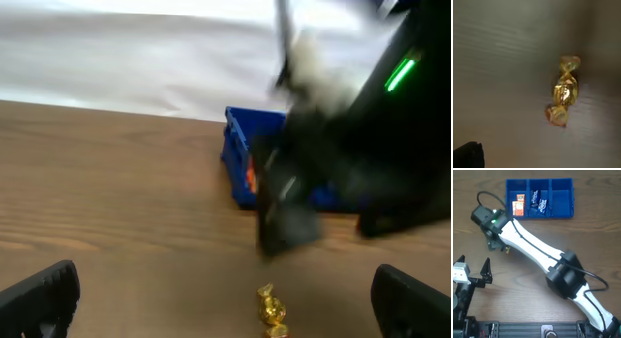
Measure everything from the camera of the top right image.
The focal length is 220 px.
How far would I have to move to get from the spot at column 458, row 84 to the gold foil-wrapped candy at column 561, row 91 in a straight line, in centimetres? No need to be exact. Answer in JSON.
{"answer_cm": 9}
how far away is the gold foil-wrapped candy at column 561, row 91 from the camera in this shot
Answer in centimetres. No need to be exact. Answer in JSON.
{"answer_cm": 17}
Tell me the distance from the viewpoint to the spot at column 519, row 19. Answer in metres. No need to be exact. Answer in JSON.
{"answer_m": 0.17}
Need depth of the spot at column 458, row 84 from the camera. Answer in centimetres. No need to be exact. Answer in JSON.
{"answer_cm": 20}
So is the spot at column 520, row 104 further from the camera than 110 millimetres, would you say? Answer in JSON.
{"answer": true}
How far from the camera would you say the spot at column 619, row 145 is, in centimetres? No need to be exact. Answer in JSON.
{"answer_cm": 19}
